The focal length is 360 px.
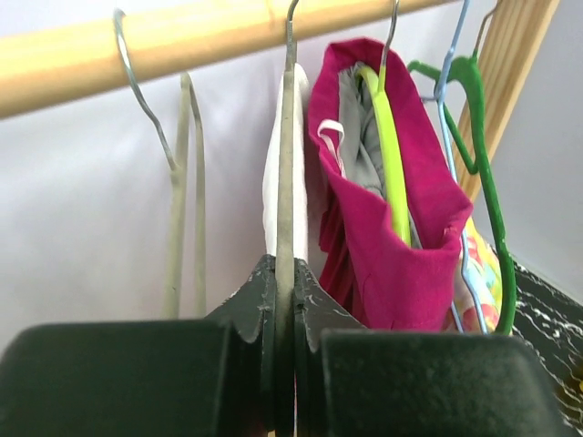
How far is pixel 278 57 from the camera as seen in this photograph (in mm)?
392

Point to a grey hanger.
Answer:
(285, 164)

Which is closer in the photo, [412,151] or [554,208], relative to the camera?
[412,151]

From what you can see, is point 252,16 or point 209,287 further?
point 209,287

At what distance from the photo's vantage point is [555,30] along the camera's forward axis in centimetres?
59.1

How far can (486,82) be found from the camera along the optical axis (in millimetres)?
364

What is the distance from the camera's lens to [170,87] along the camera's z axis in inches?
13.34

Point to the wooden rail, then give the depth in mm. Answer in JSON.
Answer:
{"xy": [137, 46], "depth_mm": 151}

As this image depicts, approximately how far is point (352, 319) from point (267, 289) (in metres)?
0.031

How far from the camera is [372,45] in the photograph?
37.4cm

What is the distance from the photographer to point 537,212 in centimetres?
73.4

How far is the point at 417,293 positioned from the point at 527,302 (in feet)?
2.235

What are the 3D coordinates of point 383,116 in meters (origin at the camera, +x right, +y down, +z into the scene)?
(0.064, -0.074, 0.250)

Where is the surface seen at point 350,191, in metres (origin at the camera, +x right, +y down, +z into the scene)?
(0.037, -0.020, 0.230)

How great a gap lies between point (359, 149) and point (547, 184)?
543 millimetres

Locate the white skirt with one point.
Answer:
(271, 200)

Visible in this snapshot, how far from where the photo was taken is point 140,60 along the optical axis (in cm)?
15.3

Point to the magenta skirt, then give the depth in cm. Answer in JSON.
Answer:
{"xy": [405, 287], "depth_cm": 16.5}

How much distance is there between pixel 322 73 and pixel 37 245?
33.6 cm

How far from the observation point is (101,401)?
3.0cm

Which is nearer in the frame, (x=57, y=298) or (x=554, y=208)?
(x=57, y=298)
